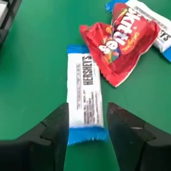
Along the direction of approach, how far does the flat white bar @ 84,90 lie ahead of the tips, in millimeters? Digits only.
27
